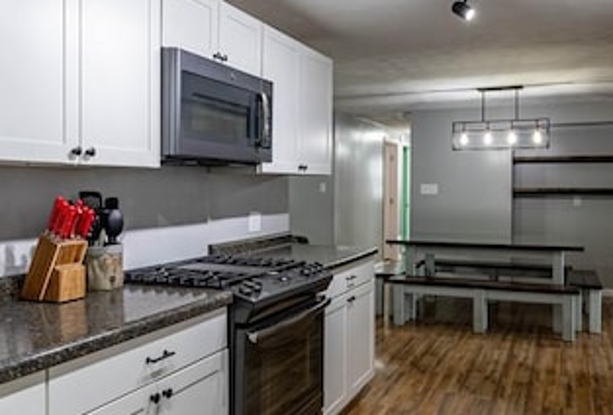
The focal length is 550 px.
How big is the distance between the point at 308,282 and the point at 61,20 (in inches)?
53.0

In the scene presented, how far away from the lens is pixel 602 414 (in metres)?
3.14

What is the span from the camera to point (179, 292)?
204cm

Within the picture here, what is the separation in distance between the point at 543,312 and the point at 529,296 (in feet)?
3.74

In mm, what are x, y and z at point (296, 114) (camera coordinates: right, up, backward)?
(-50, 555, -3265)

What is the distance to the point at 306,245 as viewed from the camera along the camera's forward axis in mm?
3850

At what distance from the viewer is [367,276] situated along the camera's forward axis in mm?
3448

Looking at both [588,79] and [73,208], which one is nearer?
[73,208]

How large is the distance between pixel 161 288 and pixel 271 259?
84 cm

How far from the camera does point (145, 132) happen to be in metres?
2.18

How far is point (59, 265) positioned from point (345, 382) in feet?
5.88

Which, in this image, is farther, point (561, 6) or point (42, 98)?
point (561, 6)

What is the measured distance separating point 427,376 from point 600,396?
3.64ft

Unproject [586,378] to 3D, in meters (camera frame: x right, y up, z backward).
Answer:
(1.97, -1.20, -3.74)

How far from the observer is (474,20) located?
3404 mm

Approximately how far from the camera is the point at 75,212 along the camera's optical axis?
1.98 meters

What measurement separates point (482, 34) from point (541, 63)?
1139mm

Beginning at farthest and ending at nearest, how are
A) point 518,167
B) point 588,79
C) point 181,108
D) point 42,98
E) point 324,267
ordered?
point 518,167 > point 588,79 > point 324,267 > point 181,108 > point 42,98

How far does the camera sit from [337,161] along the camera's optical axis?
7.19m

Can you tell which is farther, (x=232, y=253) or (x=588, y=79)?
(x=588, y=79)

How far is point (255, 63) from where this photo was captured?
285 centimetres

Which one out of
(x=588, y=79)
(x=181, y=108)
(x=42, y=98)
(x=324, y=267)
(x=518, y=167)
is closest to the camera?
(x=42, y=98)

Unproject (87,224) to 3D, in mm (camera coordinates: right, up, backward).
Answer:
(-782, -59, -2027)
